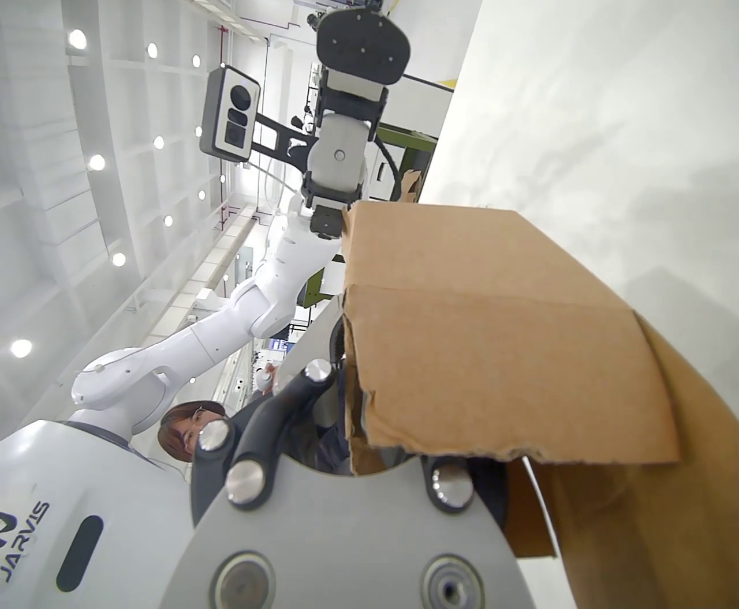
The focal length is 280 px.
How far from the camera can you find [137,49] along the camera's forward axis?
12.982ft

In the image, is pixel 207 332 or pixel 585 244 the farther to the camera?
pixel 207 332

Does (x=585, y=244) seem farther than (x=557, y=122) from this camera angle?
No

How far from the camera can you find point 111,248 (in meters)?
4.39

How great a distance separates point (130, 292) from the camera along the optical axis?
4845 mm

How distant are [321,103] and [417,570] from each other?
24.5 cm

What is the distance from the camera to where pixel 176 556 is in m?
0.30

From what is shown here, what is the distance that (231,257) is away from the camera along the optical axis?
249.01 inches

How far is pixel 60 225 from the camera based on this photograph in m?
3.53

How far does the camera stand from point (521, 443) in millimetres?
53

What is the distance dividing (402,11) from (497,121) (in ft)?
13.88

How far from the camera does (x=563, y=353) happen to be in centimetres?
6.3

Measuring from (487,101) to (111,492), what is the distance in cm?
66.0

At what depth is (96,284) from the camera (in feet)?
13.69

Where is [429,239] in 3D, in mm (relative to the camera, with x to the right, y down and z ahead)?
(26, -20, 100)

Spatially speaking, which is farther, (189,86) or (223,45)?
(223,45)

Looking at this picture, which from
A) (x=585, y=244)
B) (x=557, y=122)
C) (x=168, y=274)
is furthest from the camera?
(x=168, y=274)

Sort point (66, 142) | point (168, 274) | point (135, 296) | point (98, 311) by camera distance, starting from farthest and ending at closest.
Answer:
point (168, 274), point (135, 296), point (98, 311), point (66, 142)

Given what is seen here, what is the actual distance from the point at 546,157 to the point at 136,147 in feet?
20.23

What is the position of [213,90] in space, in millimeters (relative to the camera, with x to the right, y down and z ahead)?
(-113, -161, 206)

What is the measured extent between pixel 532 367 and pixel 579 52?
0.994 ft

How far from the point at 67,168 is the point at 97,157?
47.3 centimetres

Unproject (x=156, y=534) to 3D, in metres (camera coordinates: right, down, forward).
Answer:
(-0.236, 0.282, 0.301)
